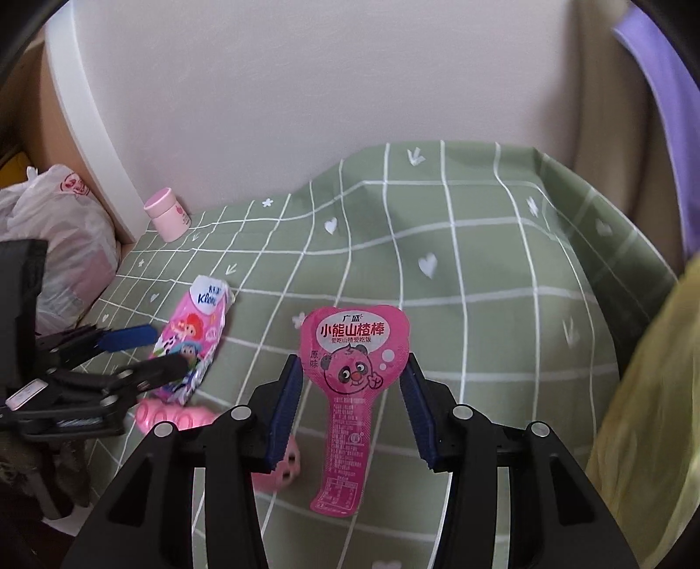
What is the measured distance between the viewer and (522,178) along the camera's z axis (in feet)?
0.561

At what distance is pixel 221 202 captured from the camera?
1.083 feet

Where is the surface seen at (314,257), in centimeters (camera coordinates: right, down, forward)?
(-3.2, -3.3, 23.9)

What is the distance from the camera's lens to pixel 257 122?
9.08 inches

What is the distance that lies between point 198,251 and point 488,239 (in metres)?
0.302

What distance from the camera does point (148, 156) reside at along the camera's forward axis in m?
0.271

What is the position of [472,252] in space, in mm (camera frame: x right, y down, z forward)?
(77, -26, 157)

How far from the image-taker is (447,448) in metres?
0.064

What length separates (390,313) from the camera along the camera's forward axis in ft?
0.372

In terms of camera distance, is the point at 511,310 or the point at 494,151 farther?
the point at 494,151

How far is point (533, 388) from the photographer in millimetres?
125

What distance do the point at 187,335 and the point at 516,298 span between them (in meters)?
0.242

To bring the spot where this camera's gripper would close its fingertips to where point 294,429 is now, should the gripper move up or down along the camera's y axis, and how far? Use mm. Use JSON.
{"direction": "down", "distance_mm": 47}

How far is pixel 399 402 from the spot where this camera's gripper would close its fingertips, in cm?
4.6

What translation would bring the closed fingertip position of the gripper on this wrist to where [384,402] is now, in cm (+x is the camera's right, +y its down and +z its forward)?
(2.0, 2.9, 2.4)

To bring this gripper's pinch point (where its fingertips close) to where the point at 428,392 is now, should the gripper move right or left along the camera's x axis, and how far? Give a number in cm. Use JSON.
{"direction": "right", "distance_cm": 2.6}

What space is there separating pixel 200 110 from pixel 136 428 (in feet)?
1.090

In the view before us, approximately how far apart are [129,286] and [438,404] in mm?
399

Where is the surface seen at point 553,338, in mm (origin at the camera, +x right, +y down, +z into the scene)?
(119, 26, 124)

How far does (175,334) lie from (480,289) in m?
0.232

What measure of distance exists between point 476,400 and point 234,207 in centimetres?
33.9

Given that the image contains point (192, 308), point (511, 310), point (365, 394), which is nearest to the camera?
point (365, 394)

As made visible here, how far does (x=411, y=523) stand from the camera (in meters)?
0.104

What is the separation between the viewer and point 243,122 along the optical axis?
231mm

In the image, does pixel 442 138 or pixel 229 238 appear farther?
pixel 229 238

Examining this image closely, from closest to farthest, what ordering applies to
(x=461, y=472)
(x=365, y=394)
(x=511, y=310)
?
(x=461, y=472), (x=365, y=394), (x=511, y=310)

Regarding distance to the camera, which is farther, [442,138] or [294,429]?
[442,138]
